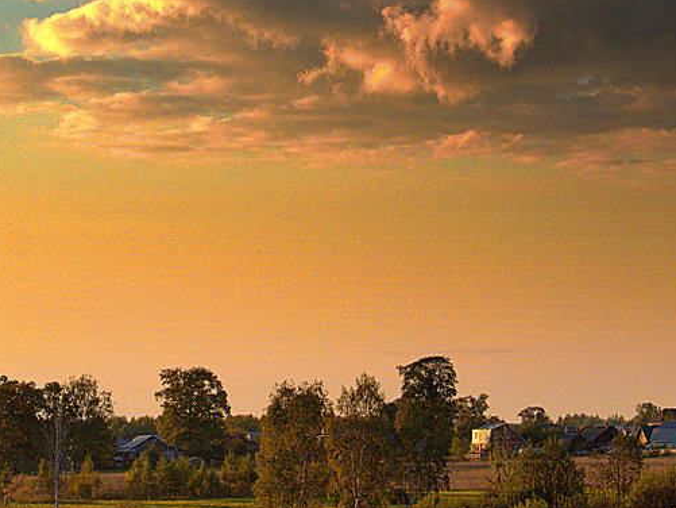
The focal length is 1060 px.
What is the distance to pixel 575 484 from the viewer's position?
4670cm

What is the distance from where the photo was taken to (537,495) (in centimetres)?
4652

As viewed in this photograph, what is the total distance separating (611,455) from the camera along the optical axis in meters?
57.4

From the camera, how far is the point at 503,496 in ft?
155

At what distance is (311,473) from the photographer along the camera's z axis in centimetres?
6519

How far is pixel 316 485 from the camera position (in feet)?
216

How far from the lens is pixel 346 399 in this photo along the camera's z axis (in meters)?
63.0
